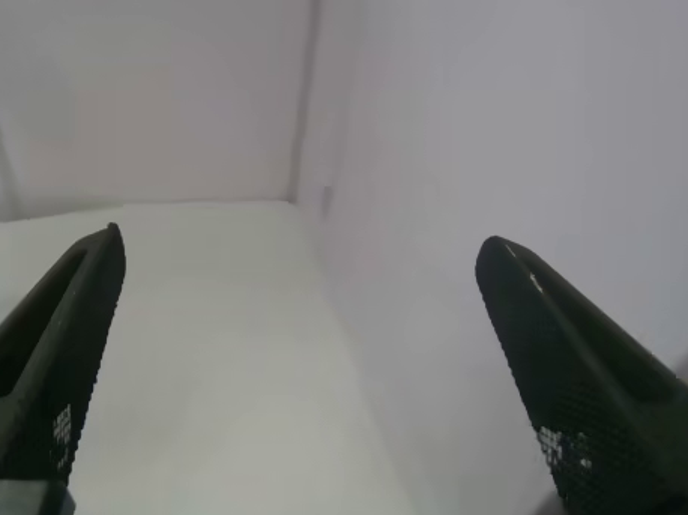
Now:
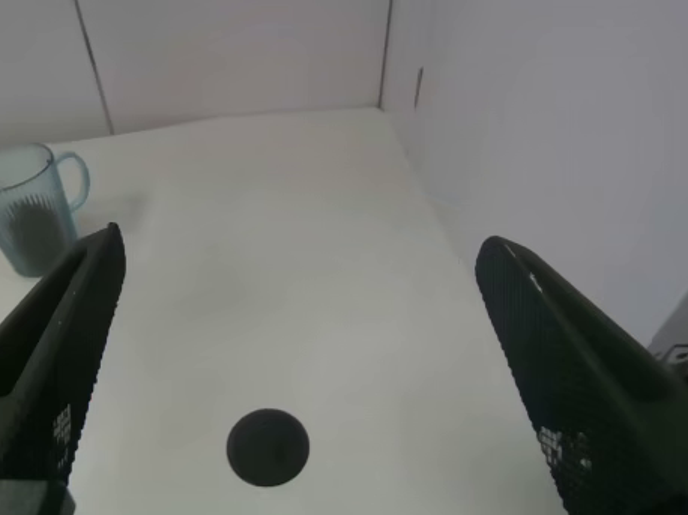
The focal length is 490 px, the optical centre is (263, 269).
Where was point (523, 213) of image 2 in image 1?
[416, 363]
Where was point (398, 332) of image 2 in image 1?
[303, 464]
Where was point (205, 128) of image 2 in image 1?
[117, 213]
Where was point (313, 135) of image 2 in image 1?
[227, 229]
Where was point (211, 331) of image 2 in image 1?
[117, 466]
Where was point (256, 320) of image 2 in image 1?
[164, 452]
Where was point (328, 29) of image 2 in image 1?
[244, 128]
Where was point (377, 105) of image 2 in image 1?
[289, 200]
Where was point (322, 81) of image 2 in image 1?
[237, 173]
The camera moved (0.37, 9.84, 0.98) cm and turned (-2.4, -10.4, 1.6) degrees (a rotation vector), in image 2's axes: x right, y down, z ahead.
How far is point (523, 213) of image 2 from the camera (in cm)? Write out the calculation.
Match in image 1: (416, 363)
Lens distortion: small
With the camera's turn undone = (416, 363) rotated by (2.4, 10.4, -1.6) degrees = (522, 342)
Shift in y = 342 − 213 = 129 px
Pixels from centre = 342 − 269 = 73 px
Depth = (focal length × move down − pixels from centre × move ahead) / shift = (490 × 9.84 − 73 × 0.98) / 129 = (4821.6 − 71.54) / 129 = 4750.06 / 129 = 36.8 cm
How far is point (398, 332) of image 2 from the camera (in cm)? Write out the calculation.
Match in image 1: (303, 464)
Lens distortion: small
With the camera's turn undone = (303, 464) rotated by (2.4, 10.4, -1.6) degrees = (399, 444)
Shift in y = 444 − 332 = 112 px
Pixels from centre = 444 − 269 = 175 px
Depth = (focal length × move down − pixels from centre × move ahead) / shift = (490 × 9.84 − 175 × 0.98) / 112 = (4821.6 − 171.5) / 112 = 4650.1 / 112 = 41.5 cm
